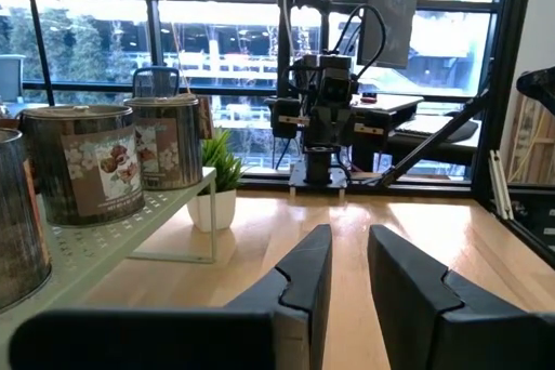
Seen from the gripper's frame, the fingertips reach the metal-lidded jar @ x=8, y=261 by moving 17.3 cm left, 4.8 cm down and 6.0 cm forward.
In the gripper's forward direction, the gap from the tips to the silver-lidded jar @ x=167, y=116 measures 26.1 cm.
Relative to the gripper, the silver-lidded jar @ x=167, y=116 is on the left.
